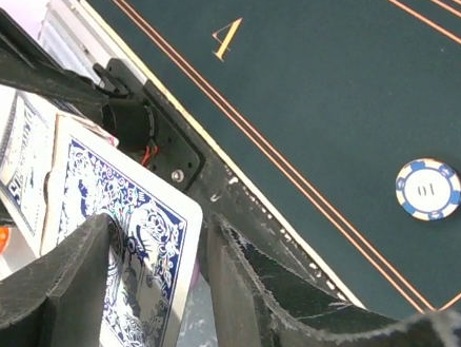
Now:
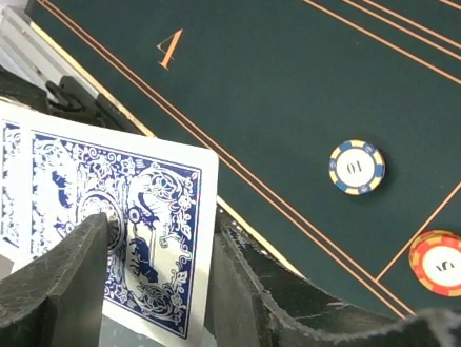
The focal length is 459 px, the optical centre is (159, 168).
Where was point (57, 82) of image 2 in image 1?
[104, 65]
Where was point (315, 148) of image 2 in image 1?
[381, 162]
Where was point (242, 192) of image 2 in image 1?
[294, 200]
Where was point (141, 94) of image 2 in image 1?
[192, 84]
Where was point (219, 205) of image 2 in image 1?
[267, 211]
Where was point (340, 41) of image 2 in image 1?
[423, 46]
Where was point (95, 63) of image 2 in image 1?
[145, 47]
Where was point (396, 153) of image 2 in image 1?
out of view
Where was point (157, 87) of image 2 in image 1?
[210, 78]
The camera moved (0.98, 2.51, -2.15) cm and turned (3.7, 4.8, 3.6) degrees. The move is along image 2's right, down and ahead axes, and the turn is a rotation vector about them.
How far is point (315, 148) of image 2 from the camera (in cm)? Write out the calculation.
Same point in image 1: (381, 162)
Lens distortion: small
Without the rotation = (381, 162) rotated by (-3.7, -4.8, -3.6) degrees = (336, 179)
Parallax in y = 179 - 148 = 31 px
Pixels from centre = 179 - 168 = 11 px
Depth = (focal length * move down - pixels from centre * move ahead) / parallax = (459 * 2.51 - 11 * (-2.15)) / 31 = (1152.09 - (-23.65)) / 31 = 1175.74 / 31 = 37.9 cm
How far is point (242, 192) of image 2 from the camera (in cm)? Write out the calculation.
Same point in image 1: (294, 200)
Lens distortion: small
Without the rotation = (294, 200) rotated by (-3.7, -4.8, -3.6) degrees = (256, 222)
Parallax in y = 222 - 192 = 30 px
Pixels from centre = 222 - 168 = 54 px
Depth = (focal length * move down - pixels from centre * move ahead) / parallax = (459 * 2.51 - 54 * (-2.15)) / 30 = (1152.09 - (-116.1)) / 30 = 1268.19 / 30 = 42.3 cm
